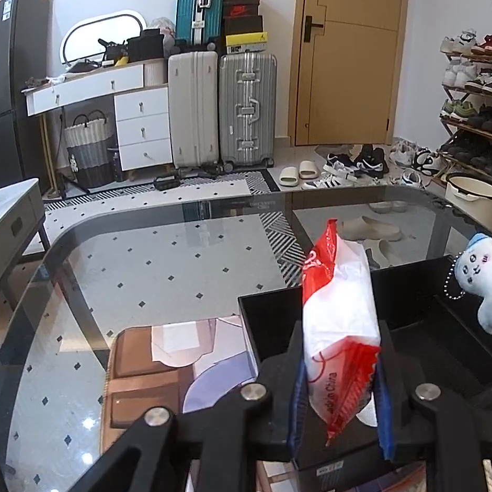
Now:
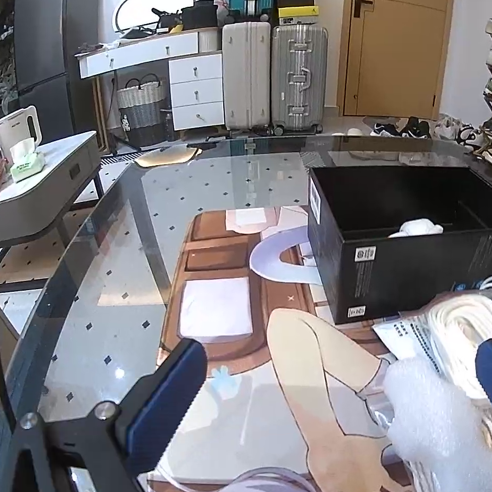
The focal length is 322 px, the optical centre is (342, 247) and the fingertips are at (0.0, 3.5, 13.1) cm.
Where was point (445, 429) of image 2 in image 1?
out of view
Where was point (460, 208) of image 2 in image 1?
[434, 303]
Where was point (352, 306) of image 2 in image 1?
out of view
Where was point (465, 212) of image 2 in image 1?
[443, 308]
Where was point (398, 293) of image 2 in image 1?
[373, 464]
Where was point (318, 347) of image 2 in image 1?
out of view
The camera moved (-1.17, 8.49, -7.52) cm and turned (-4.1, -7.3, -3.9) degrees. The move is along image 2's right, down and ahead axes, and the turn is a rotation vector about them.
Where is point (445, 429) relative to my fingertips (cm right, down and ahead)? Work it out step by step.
Match in image 1: out of view, so can't triangulate
Depth by eye ~ 11.8 cm
Right of the camera ~ 4.4 cm
Down from the camera ~ 7.8 cm
From the fingertips = (right, down, depth) - fingertips = (4.4, 7.8, 11.8) - (0.0, 3.5, 13.1) = (4.4, 4.3, -1.3) cm
Between the fingers? no
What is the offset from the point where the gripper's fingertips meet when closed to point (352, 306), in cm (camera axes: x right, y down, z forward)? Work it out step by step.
Match in image 1: out of view, so can't triangulate
Depth by eye ~ 22.3 cm
Right of the camera = (x - centre x) * depth / focal length = (352 - 342) * 22.3 / 322 = 0.7 cm
Down from the camera = (y - centre y) * depth / focal length = (306 - 247) * 22.3 / 322 = 4.1 cm
From the fingertips = (right, down, depth) - fingertips = (0.7, 4.1, 22.3) - (0.0, 3.5, 13.1) = (0.7, 0.6, 9.2) cm
Between the fingers? no
